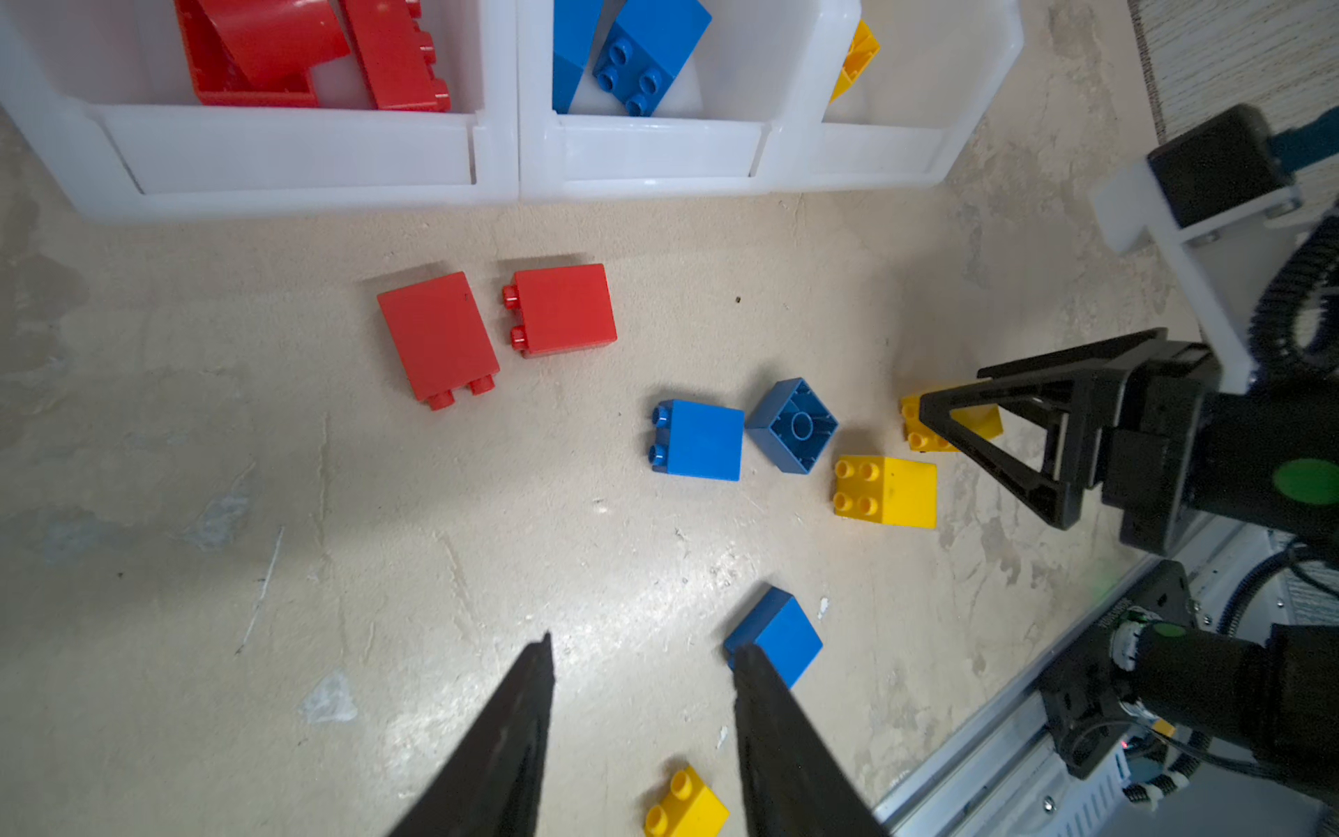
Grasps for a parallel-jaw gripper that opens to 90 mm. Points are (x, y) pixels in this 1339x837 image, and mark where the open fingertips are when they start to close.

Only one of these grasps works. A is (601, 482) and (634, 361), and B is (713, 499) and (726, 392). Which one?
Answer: B

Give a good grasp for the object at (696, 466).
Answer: [[685, 501], [695, 383]]

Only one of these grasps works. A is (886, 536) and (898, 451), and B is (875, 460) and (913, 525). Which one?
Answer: A

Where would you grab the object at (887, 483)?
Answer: [[866, 539], [871, 438]]

